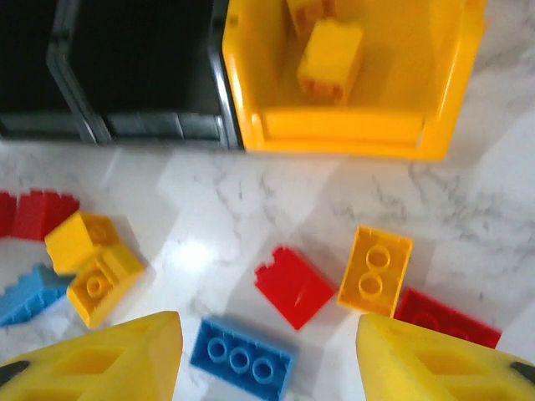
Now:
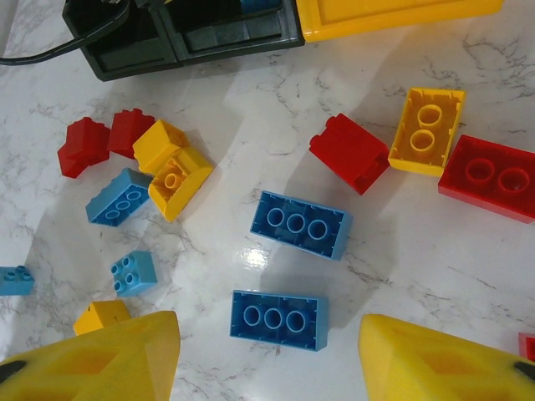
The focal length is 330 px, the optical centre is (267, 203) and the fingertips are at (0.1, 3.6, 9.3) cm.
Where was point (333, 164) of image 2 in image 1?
[279, 306]
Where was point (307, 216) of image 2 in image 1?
[251, 352]
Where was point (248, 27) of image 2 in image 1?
[181, 122]
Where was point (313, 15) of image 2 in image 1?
[256, 130]
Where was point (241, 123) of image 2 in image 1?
[176, 217]
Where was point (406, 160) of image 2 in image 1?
[354, 305]
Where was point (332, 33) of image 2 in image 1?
[276, 148]
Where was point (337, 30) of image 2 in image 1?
[281, 148]
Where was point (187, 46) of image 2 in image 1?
[108, 128]
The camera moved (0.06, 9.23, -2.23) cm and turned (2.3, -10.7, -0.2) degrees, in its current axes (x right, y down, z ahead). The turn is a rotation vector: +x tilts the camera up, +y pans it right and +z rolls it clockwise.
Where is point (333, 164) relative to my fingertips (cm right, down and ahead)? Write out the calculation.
In image 1: (279, 306)
Lens distortion: small
Without the rotation = (279, 306) rotated by (-2.3, 10.7, 0.2) degrees = (342, 324)
Parallax in y = 324 − 164 = 160 px
Pixels from centre = 324 − 203 = 121 px
Depth = (focal length × move down − pixels from centre × move ahead) / parallax = (330 × 9.23 − 121 × (-2.23)) / 160 = (3045.9 − (-269.83)) / 160 = 3315.73 / 160 = 20.7 cm
Right of the camera = (x − centre x) × depth / focal length = (333 − 267) × 20.7 / 330 = 4.1 cm
Down from the camera = (y − centre y) × depth / focal length = (164 − 203) × 20.7 / 330 = -2.4 cm
From the fingertips = (right, down, depth) − fingertips = (4.1, -2.4, 20.7) − (0.1, 3.6, 9.3) = (4.0, -6.0, 11.4) cm
Between the fingers? no
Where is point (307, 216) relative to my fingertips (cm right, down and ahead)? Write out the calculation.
In image 1: (251, 352)
Lens distortion: small
Without the rotation = (251, 352) rotated by (-2.3, 10.7, 0.2) degrees = (313, 370)
Parallax in y = 370 − 216 = 154 px
Pixels from centre = 370 − 203 = 167 px
Depth = (focal length × move down − pixels from centre × move ahead) / parallax = (330 × 9.23 − 167 × (-2.23)) / 154 = (3045.9 − (-372.41)) / 154 = 3418.31 / 154 = 22.2 cm
Right of the camera = (x − centre x) × depth / focal length = (307 − 267) × 22.2 / 330 = 2.7 cm
Down from the camera = (y − centre y) × depth / focal length = (216 − 203) × 22.2 / 330 = 0.9 cm
From the fingertips = (right, down, depth) − fingertips = (2.7, 0.9, 22.2) − (0.1, 3.6, 9.3) = (2.6, -2.7, 12.9) cm
Between the fingers? no
